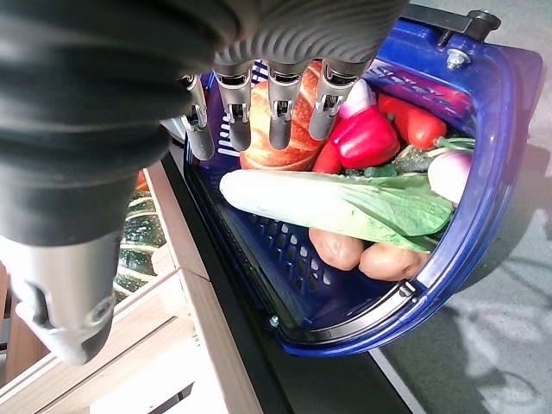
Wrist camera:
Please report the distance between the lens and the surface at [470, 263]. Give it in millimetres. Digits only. 228
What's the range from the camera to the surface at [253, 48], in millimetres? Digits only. 73
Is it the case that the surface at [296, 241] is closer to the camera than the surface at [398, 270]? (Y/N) N
